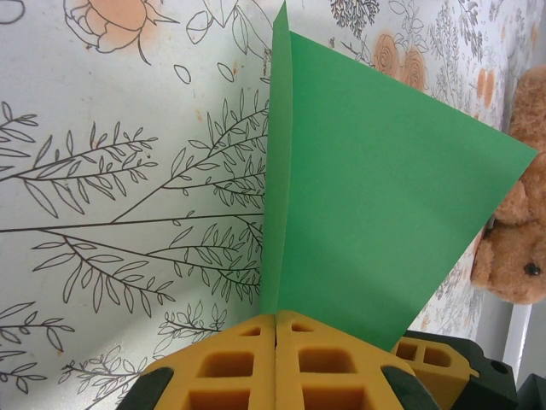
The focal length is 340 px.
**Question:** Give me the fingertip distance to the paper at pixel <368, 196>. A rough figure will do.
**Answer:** Roughly 5 cm.

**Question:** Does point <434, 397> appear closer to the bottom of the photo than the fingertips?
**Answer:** Yes.

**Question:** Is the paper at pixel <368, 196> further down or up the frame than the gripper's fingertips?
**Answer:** Up.

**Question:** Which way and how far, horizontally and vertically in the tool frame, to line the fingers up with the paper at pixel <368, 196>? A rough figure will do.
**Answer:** Right: 3 cm / up: 3 cm.

